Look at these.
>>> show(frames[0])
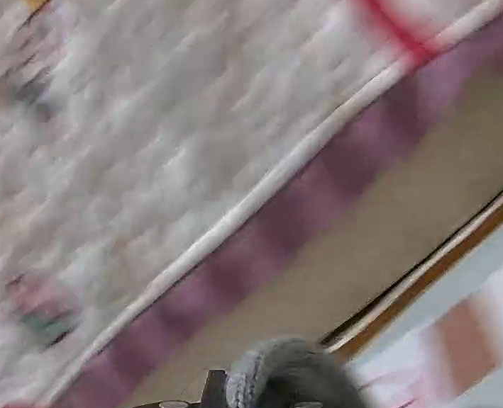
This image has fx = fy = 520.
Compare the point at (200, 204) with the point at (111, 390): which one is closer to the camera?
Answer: The point at (200, 204)
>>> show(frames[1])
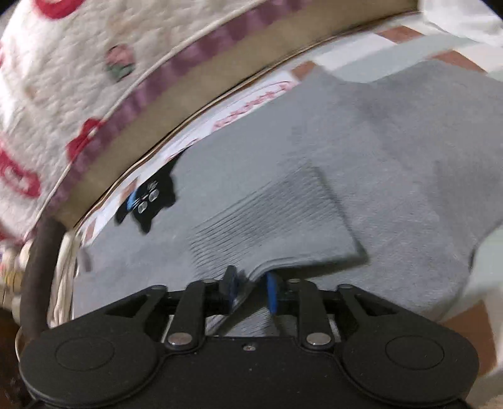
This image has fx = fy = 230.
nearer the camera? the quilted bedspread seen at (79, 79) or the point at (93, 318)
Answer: The point at (93, 318)
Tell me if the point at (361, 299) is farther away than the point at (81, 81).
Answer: No
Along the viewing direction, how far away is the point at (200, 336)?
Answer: 2.3 inches
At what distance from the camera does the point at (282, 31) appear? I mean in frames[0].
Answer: 12.3 inches
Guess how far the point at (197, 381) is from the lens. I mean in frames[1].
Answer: 1.6 inches
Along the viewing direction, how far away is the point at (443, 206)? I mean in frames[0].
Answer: 14.2 inches
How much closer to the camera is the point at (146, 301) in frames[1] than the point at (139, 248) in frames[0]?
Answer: 12.3 inches
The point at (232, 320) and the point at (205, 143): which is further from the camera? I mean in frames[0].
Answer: The point at (232, 320)
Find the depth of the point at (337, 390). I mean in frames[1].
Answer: 1.5 inches
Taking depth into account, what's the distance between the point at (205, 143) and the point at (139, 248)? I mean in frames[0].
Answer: 3.9 inches
